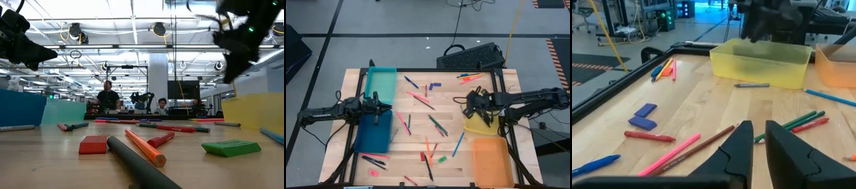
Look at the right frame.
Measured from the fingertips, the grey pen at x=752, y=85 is 44.5 cm away.
